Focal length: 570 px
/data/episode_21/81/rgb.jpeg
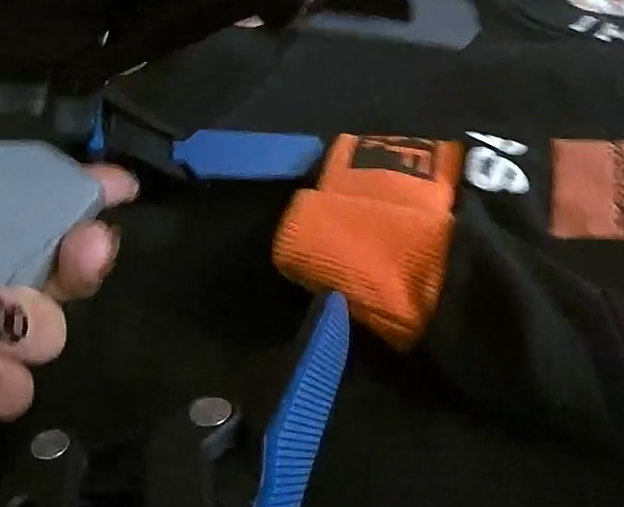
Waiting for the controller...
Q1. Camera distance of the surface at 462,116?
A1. around 21.9 centimeters

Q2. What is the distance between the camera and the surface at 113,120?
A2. around 17.2 centimeters

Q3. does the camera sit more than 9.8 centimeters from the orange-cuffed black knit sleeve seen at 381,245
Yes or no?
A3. yes

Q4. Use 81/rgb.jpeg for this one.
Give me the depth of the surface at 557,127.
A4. around 20.0 centimeters

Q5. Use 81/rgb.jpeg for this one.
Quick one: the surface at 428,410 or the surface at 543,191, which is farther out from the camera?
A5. the surface at 543,191

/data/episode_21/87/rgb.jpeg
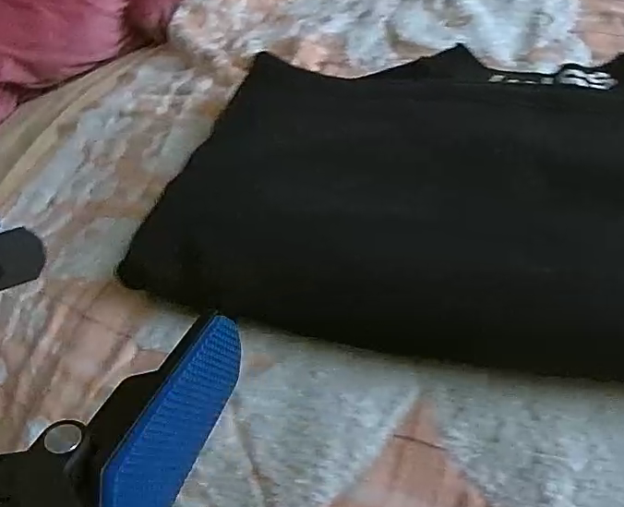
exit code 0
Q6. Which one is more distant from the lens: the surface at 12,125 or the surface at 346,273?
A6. the surface at 12,125

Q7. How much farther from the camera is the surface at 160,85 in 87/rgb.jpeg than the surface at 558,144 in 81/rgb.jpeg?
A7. 36.4 centimeters

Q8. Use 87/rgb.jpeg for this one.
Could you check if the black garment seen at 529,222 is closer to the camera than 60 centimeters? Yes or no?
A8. yes

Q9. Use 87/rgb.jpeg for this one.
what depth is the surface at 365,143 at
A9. around 33.6 centimeters

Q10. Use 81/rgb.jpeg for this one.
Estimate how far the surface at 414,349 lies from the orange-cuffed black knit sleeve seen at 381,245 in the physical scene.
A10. around 3.2 centimeters

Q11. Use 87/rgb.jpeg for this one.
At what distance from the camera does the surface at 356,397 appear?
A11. around 25.0 centimeters

